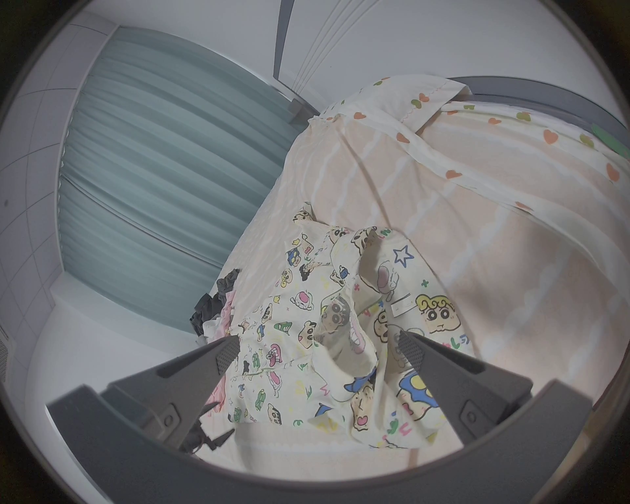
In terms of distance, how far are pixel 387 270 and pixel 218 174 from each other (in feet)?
5.182

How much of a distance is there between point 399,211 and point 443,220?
0.060m

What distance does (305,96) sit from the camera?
822 mm

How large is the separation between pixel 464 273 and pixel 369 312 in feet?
0.347

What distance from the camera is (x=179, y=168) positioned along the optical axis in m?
1.130

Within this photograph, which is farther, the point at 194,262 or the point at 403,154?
the point at 194,262

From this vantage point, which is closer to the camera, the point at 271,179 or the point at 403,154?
the point at 403,154

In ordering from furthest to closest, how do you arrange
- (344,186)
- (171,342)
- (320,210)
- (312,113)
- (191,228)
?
1. (171,342)
2. (191,228)
3. (312,113)
4. (320,210)
5. (344,186)

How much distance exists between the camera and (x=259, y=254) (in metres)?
0.655

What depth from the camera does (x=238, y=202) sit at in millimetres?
1455

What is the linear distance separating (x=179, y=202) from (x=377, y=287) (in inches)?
69.65

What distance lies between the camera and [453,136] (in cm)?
20.0

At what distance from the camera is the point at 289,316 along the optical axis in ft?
1.074

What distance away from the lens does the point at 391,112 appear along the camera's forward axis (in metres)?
0.248

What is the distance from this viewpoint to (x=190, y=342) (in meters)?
2.123

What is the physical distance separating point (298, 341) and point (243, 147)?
152.5cm

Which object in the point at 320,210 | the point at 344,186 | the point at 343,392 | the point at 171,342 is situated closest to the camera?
the point at 343,392

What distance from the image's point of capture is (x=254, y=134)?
1.203 metres

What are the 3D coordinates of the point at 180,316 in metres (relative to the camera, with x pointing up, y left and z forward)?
(-0.903, 1.884, 1.918)

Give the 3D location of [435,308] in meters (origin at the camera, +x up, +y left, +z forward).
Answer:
(-0.055, -0.120, 0.141)

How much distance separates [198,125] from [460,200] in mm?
1707

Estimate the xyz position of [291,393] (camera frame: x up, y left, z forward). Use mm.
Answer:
(-223, 37, 220)

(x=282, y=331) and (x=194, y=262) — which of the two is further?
(x=194, y=262)
